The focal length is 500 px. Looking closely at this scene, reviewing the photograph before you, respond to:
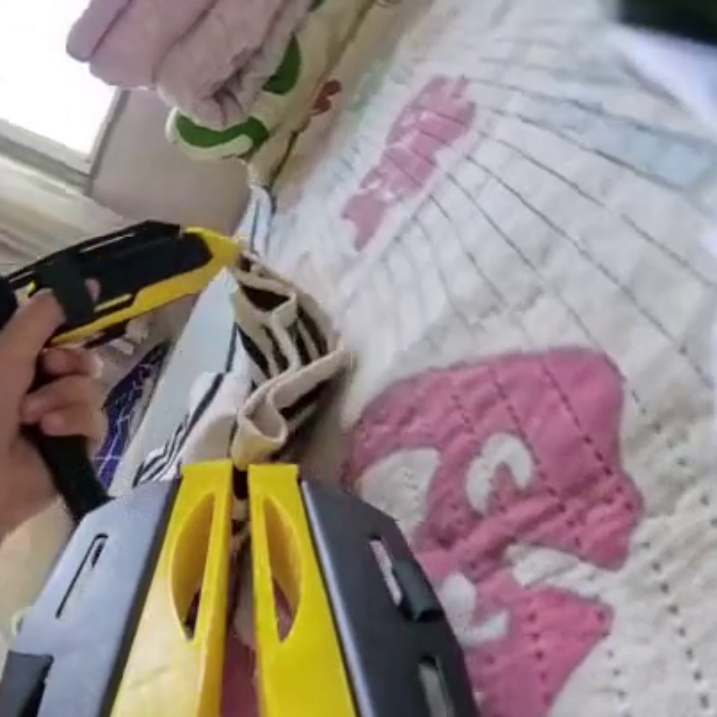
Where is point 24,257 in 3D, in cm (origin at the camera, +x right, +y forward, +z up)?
(-154.8, 205.7, 56.9)

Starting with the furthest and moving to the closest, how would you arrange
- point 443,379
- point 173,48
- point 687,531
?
point 173,48 > point 443,379 > point 687,531

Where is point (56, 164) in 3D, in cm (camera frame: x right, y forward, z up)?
(-141.7, 215.0, 104.8)

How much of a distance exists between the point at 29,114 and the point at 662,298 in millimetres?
2895

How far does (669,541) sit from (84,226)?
2356 mm

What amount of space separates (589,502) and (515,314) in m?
0.088

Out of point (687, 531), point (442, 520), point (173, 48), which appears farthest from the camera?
point (173, 48)

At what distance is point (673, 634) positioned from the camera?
0.089 m

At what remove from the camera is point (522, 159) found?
24.8 cm

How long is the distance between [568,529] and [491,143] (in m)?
0.233

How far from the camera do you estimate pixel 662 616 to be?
9.4cm

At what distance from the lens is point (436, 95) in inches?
16.64

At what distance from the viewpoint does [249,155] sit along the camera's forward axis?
1298mm

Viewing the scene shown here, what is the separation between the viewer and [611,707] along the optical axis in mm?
89

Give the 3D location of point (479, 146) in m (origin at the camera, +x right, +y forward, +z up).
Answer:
(0.076, 0.300, 0.129)

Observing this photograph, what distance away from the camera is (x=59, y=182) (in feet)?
6.864

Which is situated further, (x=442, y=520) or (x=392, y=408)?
(x=392, y=408)

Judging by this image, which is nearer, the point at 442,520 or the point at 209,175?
the point at 442,520

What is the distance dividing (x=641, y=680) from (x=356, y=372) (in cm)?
22.6

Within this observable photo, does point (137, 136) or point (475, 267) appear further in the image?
point (137, 136)

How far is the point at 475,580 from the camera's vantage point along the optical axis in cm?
14.4

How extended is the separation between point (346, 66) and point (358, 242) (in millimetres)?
892

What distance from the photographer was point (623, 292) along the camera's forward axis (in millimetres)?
154
